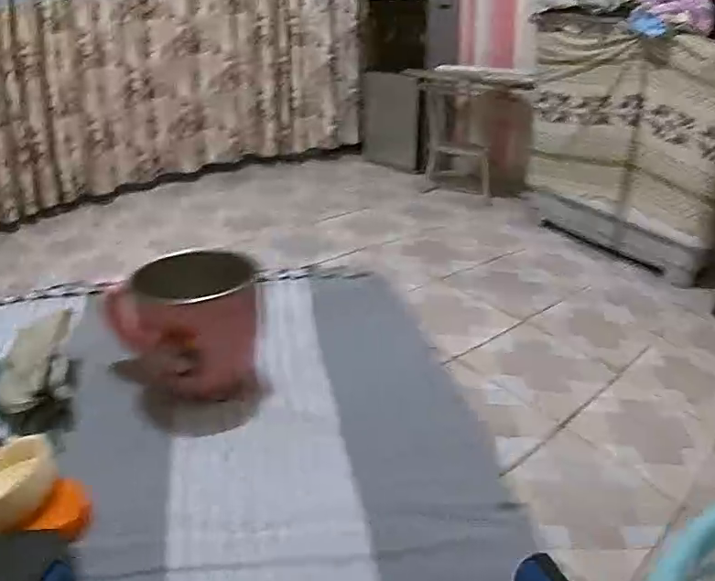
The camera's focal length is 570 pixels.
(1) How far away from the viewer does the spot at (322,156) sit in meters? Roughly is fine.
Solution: 3.1 metres
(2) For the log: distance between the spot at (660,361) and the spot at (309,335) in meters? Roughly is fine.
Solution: 1.3 metres
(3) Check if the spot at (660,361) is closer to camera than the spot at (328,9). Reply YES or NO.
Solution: YES
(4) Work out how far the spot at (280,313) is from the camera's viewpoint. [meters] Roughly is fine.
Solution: 0.4 metres
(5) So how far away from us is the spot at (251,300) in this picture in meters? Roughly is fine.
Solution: 0.3 metres
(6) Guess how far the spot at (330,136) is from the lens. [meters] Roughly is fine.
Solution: 3.0 metres
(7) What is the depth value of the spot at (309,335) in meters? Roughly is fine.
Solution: 0.4 metres
